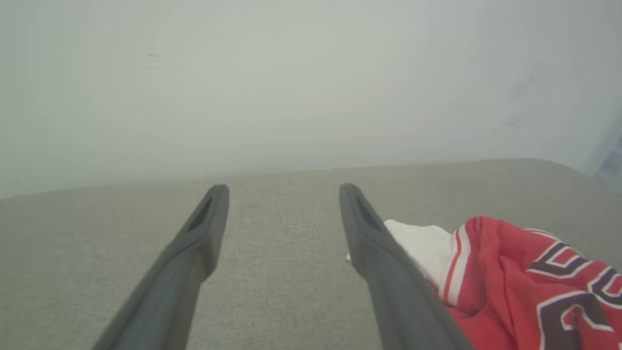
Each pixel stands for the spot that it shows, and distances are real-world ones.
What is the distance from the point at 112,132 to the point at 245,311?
0.461 m

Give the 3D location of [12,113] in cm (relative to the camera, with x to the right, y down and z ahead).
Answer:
(-52.6, -10.8, 44.4)

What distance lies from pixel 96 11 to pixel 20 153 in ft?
1.014

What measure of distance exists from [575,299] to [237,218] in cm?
30.8

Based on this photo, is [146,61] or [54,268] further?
[146,61]

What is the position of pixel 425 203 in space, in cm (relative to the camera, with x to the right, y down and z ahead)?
(16.0, 4.0, 40.7)

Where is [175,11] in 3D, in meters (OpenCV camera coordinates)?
(-0.224, -0.271, 0.444)

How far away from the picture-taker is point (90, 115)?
481 mm

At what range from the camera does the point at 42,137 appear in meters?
0.476

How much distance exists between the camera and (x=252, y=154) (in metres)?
0.606

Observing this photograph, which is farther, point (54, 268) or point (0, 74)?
point (0, 74)

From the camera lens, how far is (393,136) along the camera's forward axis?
68.6 centimetres

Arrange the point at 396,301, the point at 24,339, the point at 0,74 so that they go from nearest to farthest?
the point at 396,301, the point at 24,339, the point at 0,74

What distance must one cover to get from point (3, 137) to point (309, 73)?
582 mm

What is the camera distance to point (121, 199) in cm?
37.2

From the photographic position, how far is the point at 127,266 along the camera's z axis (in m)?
0.270

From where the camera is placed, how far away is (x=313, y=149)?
643 mm

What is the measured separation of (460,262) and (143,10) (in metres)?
0.561

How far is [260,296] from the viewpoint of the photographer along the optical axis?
0.835 ft

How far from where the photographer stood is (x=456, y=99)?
2.239ft

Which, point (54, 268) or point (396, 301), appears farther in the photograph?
point (54, 268)

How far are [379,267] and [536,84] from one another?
897 mm

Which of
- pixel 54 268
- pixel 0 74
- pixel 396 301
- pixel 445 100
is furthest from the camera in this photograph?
pixel 445 100
